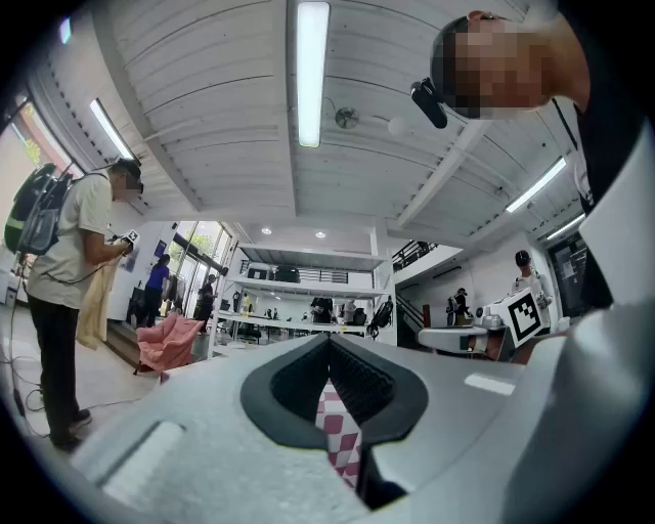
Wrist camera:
The distance between the camera and the point at (x=236, y=215) comes out to 2.40 m.
Seen from the camera, the point at (x=341, y=205) lies at a depth of 2.48 m.
Checking the point at (x=313, y=163) against the point at (x=249, y=197), the one with less depth is the point at (x=313, y=163).
Seen from the camera, the point at (x=320, y=190) lies at a depth of 2.23 m.
Seen from the camera, the point at (x=220, y=159) lies at a depth of 1.64 m.
The 3D distance between the point at (x=220, y=159) and the point at (x=341, y=205) comes to 1.94 m.
The z-distance from the camera to the point at (x=261, y=171) is 1.88 m.
The Euclidean distance from the point at (x=249, y=197) to the point at (x=236, y=215) measures 0.39 m.
